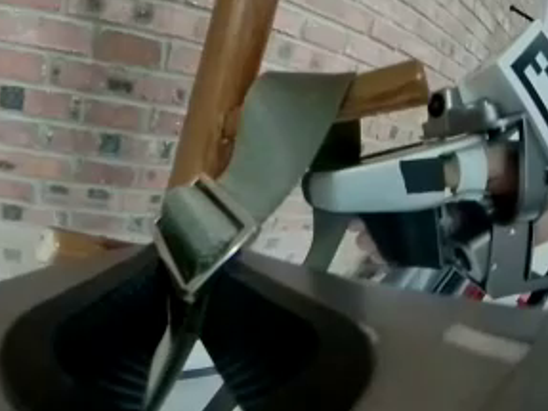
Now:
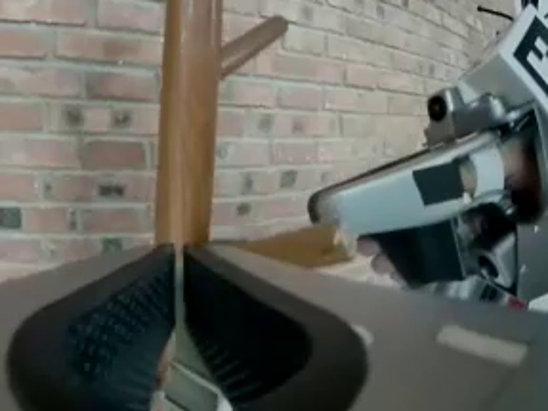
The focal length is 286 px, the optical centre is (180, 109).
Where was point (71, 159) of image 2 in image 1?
[84, 46]
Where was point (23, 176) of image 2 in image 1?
[32, 56]
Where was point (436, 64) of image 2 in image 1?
[457, 46]
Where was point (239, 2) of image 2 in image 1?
out of view
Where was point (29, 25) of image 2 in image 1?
out of view
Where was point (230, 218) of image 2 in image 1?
hidden
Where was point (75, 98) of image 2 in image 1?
out of view
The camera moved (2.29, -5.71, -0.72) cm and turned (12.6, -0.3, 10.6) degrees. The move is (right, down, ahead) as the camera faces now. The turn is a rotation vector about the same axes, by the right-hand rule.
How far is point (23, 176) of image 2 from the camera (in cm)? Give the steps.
Same point in image 1: (32, 56)
Lens distortion: too large to triangulate
Estimated depth ≈ 43.9 cm
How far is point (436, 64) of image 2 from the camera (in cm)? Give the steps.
Same point in image 1: (457, 46)
Lens distortion: too large to triangulate
Estimated depth ≈ 72.8 cm
